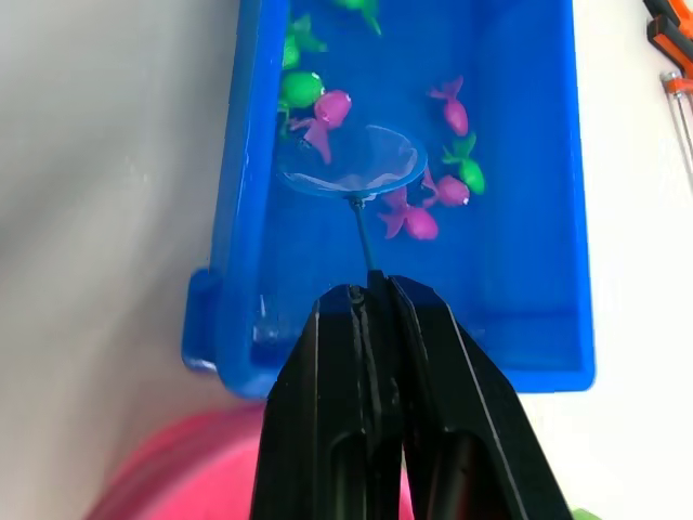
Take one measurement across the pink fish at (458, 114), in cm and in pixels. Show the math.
True size ≈ 3.3 cm
Opposite edges: (444, 83), (466, 132)
Apparent size = √((466 − 444)² + (132 − 83)²) = 54 px
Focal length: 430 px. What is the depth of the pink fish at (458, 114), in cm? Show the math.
Depth = focal length × true size ÷ apparent size = 430 × 3.3 ÷ 54 = 26.3 cm
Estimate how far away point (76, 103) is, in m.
0.171
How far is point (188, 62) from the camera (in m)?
0.196
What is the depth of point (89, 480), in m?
0.156
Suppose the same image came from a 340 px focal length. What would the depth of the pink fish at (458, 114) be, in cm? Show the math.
Depth = focal length × true size ÷ apparent size = 340 × 3.3 ÷ 54 = 20.8 cm
